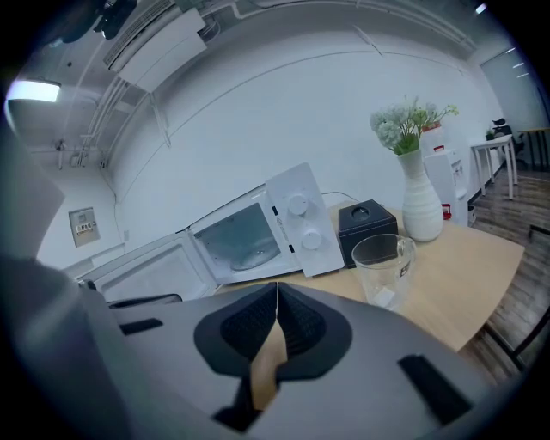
1. What margin of depth does point (178,114) have over point (339,291), in cm? Digits only.
79.6
2. What's the straight distance from point (241,110) over to point (178,114), in cm? Digits only.
84.1
3. Where along the depth axis is point (241,110), counting from the camera, in cm? Digits only.
95.0
4. quick q: point (158,185) farther from cam than point (332,128)? Return a boolean.
True
